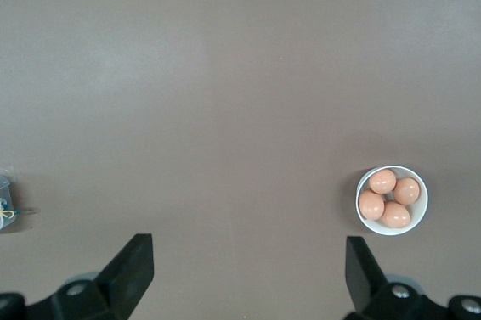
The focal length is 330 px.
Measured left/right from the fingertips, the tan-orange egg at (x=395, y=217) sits 20.9 centimeters right.
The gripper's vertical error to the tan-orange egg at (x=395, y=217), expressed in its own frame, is 13.3 centimeters down.
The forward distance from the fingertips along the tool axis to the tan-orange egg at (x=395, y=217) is 34.7 centimeters.
